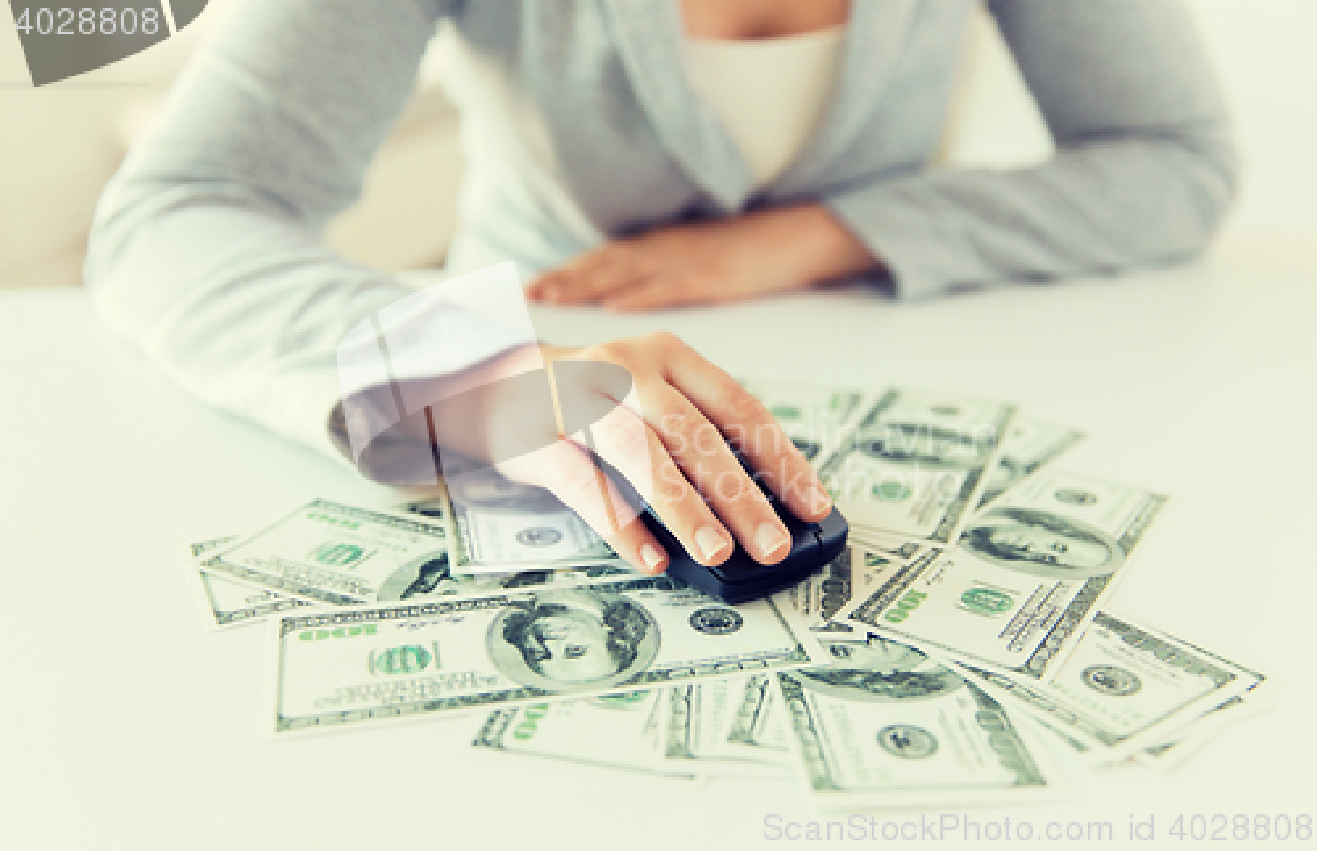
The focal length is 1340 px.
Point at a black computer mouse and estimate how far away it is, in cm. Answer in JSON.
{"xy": [749, 570], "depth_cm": 41.1}
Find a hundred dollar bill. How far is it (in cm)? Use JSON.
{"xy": [517, 652], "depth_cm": 39.1}
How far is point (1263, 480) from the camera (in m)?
0.49
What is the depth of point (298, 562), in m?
0.44
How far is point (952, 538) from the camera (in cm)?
45.4
